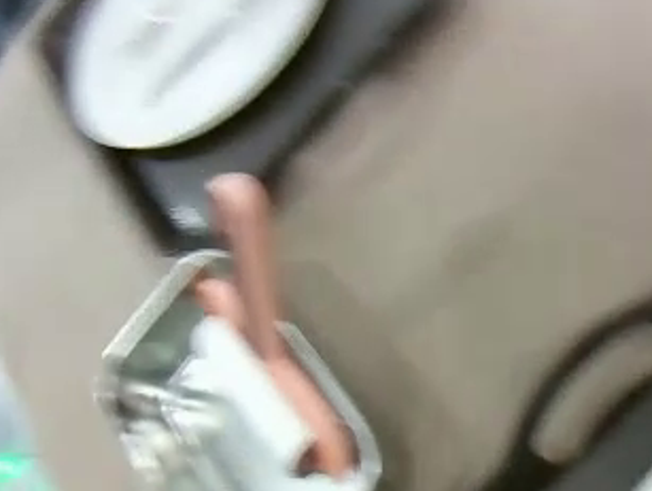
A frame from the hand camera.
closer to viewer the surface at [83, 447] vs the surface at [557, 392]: The surface at [557, 392].
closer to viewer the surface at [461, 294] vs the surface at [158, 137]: The surface at [461, 294].
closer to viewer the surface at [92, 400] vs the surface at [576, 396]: The surface at [576, 396].
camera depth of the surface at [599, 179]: 39.8 cm.
